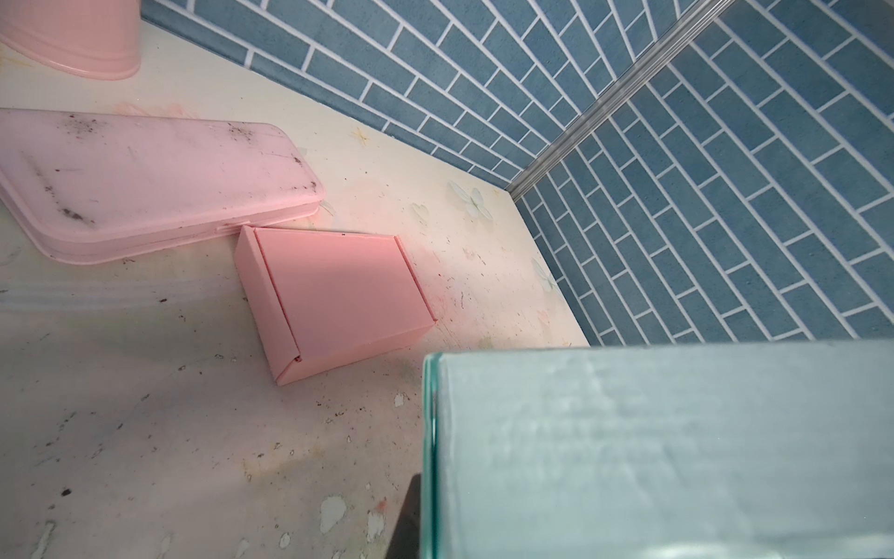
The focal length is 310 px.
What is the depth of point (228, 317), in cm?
23.5
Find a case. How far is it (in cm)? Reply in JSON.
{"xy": [145, 178], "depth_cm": 21.2}
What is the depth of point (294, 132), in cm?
38.2
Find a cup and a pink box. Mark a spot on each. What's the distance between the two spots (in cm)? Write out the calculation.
Cup: at (72, 43), depth ≈ 23.4 cm
Pink box: at (333, 299), depth ≈ 25.0 cm
Offset in the image plane ≈ 25.9 cm
Depth offset = 25.0 − 23.4 = 1.6 cm
Straight-line distance = √(offset in the image plane² + depth offset²) = √(25.9² + 1.6²) = 25.9 cm
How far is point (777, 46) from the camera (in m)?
0.54
